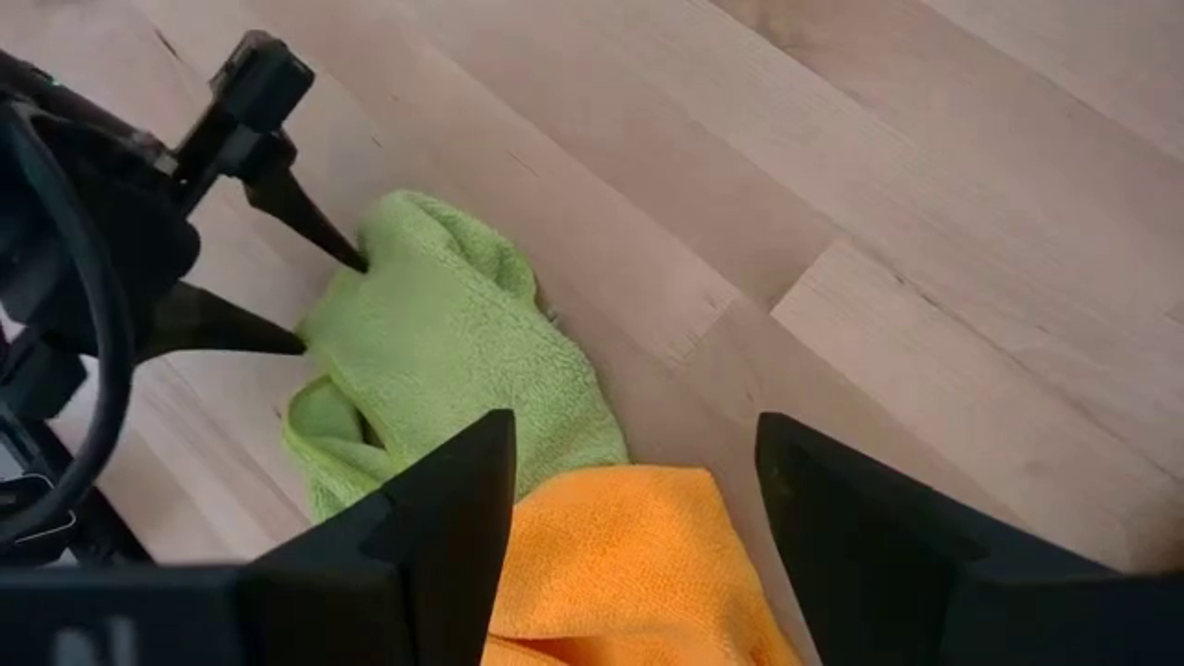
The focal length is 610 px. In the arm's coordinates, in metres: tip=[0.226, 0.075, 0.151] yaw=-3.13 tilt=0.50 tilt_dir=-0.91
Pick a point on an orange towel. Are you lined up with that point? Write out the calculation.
Orange towel: pixel (629, 574)
Where the gripper would land: (736, 386)
Gap right in the picture: about -0.036 m
Gap up in the picture: about -0.072 m
Picture right, in the arm's axes = (cos(yaw), sin(yaw)) = (cos(-3.13), sin(-3.13)) = (-1.000, -0.012)
Picture up, in the arm's axes = (-sin(yaw), cos(yaw)) = (0.012, -1.000)
Move = gap right * picture right + gap up * picture up = -0.036 * (-1.000, -0.012) + (-0.072) * (0.012, -1.000) = (0.035, 0.072) m
Goal = tip + move = (0.226, 0.075) + (0.035, 0.072) = (0.261, 0.147) m
Length of the move = sqrt(0.035^2 + 0.072^2) = 0.080 m
Lined up (within 0.02 m)? 0.080 >= 0.02, so no
